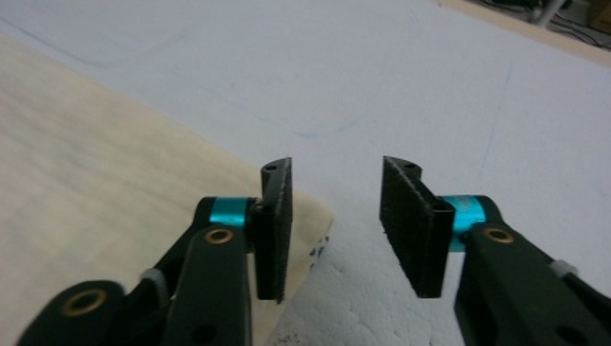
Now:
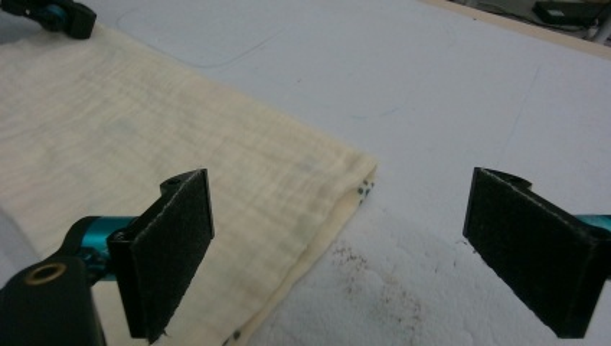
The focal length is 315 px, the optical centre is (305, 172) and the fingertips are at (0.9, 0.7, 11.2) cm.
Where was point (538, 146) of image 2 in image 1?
[516, 166]
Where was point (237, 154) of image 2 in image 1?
[142, 208]
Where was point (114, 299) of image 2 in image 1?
out of view
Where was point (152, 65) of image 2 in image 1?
[19, 67]
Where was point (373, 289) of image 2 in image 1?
out of view
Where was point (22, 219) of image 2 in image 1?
out of view
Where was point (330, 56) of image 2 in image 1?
[273, 52]
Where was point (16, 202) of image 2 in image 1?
out of view
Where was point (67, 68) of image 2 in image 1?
out of view
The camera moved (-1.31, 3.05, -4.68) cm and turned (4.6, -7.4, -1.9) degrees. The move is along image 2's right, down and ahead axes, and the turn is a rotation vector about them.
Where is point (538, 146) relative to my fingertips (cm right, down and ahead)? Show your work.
Match in image 1: (516, 166)
Lens distortion: small
Without the rotation = (516, 166) rotated by (-4.6, 7.4, 1.9) degrees = (581, 201)
Shift in y = 201 - 146 = 55 px
Pixels from centre = 201 - 172 = 29 px
Depth = (focal length · move down - pixels from centre · move ahead) / shift = (315 · 3.05 - 29 · (-4.68)) / 55 = (960.75 - (-135.72)) / 55 = 1096.47 / 55 = 19.9 cm
Right of the camera ≈ 14.9 cm
Down from the camera ≈ -1.7 cm
From the fingertips = (right, down, depth) - fingertips = (14.9, -1.7, 19.9) - (0.9, 0.7, 11.2) = (14.0, -2.4, 8.7) cm
If I closed now, would that point be between the fingertips? no
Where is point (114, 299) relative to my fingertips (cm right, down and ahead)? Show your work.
Match in image 1: out of view, so can't triangulate
Depth by eye ≈ 12.8 cm
Right of the camera = (x - centre x) · depth / focal length = (114 - 305) · 12.8 / 315 = -7.8 cm
Down from the camera = (y - centre y) · depth / focal length = (299 - 172) · 12.8 / 315 = 5.2 cm
From the fingertips = (right, down, depth) - fingertips = (-7.8, 5.2, 12.8) - (0.9, 0.7, 11.2) = (-8.7, 4.5, 1.6) cm
If I closed now, would that point be between the fingertips? no
